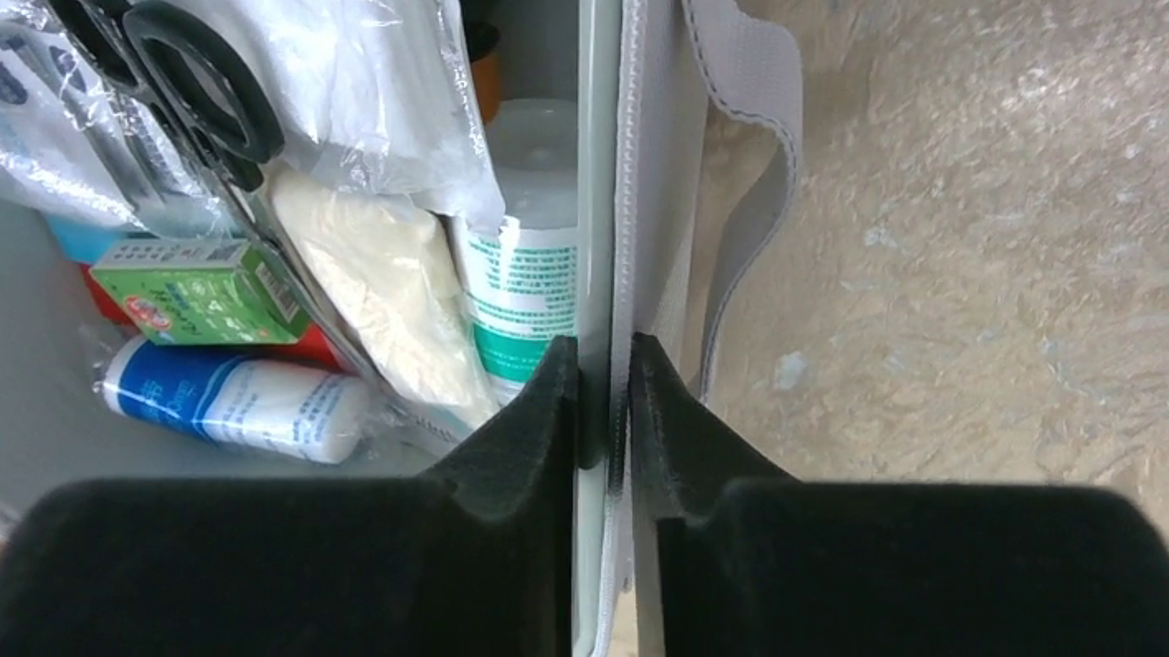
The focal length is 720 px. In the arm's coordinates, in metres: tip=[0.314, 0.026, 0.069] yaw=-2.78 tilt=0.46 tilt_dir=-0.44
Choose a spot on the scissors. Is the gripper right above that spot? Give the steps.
Scissors: pixel (154, 50)
Going straight down, the gripper lands at: (677, 217)
Error right in the image ≈ -0.089 m
Error up in the image ≈ 0.056 m
Image right, in the arm's axes = (cos(yaw), sin(yaw)) = (cos(-2.78), sin(-2.78)) = (-0.935, -0.354)
Image up, in the arm's axes = (-sin(yaw), cos(yaw)) = (0.354, -0.935)
Move = error right * image right + error up * image up = -0.089 * (-0.935, -0.354) + 0.056 * (0.354, -0.935) = (0.103, -0.021) m
Goal = tip + move = (0.314, 0.026) + (0.103, -0.021) = (0.417, 0.005) m
Distance to move = sqrt(0.103^2 + (-0.021)^2) = 0.105 m
Lined up (within 0.02 m)? 0.105 >= 0.02, so no
